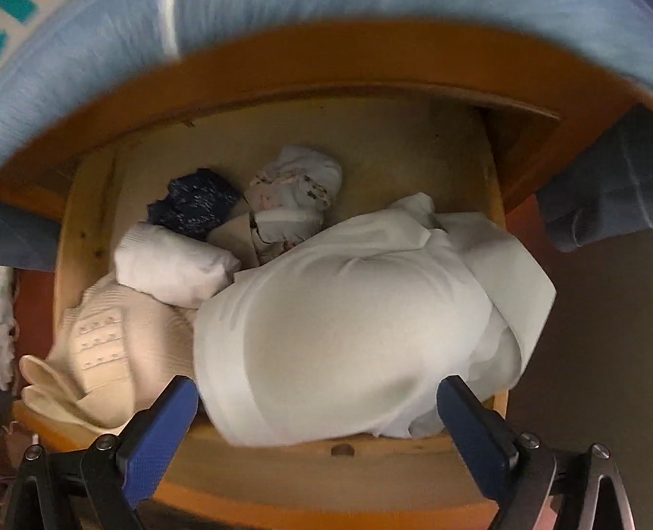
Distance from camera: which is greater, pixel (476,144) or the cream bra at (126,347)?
It's pixel (476,144).

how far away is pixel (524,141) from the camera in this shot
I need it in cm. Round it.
The camera is 15 cm from pixel (524,141).

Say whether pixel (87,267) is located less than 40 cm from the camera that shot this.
yep

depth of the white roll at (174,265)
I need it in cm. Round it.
I'd estimate 19 cm.

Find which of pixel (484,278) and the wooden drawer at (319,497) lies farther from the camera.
That's pixel (484,278).

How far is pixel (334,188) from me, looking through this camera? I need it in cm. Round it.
24 cm.

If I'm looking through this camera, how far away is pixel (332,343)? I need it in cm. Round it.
14 cm, roughly.

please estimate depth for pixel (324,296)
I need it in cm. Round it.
Roughly 15 cm from the viewpoint.

